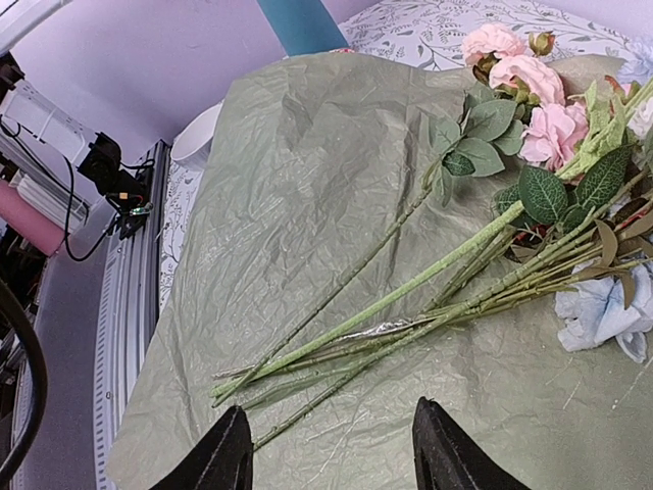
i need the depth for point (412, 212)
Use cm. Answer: 29.2
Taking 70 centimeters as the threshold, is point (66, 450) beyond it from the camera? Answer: no
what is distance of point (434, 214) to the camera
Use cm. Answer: 28.2
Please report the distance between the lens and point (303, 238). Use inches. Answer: 12.7
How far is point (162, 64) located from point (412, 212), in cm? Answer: 67.6
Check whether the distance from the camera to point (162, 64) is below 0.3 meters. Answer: no
